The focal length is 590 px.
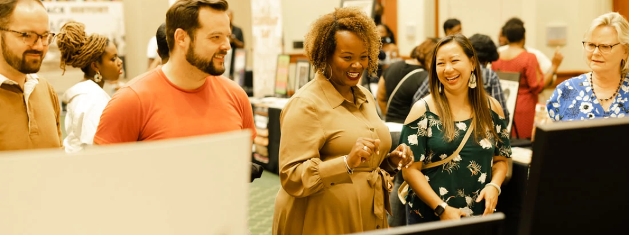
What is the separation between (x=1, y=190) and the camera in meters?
0.91

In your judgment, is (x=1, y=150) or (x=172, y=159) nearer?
(x=172, y=159)

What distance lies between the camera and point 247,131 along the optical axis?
3.67ft

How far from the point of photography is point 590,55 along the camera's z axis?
276 centimetres

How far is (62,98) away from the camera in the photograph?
3.08 meters

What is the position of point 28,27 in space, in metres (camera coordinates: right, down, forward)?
(-1.06, -0.34, 2.20)

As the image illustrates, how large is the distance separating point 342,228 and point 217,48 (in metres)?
0.81

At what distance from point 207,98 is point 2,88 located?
812mm

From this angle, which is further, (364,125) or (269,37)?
(269,37)

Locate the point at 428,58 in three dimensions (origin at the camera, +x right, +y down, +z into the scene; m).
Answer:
(0.85, -0.44, 4.38)

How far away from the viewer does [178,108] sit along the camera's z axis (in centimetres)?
204

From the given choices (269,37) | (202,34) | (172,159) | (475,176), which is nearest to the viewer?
(172,159)

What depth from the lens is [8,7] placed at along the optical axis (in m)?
2.19

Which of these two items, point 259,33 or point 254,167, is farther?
point 259,33

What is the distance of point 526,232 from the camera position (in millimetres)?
1165

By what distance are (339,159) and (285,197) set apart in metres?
0.31

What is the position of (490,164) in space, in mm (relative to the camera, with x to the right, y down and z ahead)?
(783, 209, 2631)

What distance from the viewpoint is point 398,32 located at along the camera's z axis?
10.7m

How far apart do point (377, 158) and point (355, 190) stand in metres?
0.17

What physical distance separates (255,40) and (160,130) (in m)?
5.47

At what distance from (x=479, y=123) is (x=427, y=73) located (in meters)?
1.64

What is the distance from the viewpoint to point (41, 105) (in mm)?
2430

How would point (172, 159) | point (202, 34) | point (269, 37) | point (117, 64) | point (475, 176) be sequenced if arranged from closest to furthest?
1. point (172, 159)
2. point (202, 34)
3. point (475, 176)
4. point (117, 64)
5. point (269, 37)
